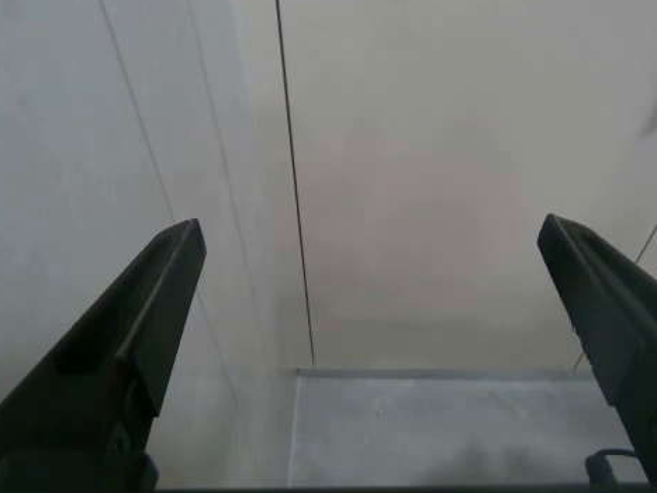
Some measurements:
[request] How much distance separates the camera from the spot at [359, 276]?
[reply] roughly 61.1 centimeters
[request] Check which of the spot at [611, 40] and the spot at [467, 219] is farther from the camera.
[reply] the spot at [467, 219]
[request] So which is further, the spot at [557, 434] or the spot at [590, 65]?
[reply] the spot at [557, 434]
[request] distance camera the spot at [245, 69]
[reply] roughly 43.4 centimeters
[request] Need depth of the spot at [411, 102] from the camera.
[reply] roughly 42.9 centimeters
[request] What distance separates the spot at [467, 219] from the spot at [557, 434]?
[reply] roughly 45.0 centimeters
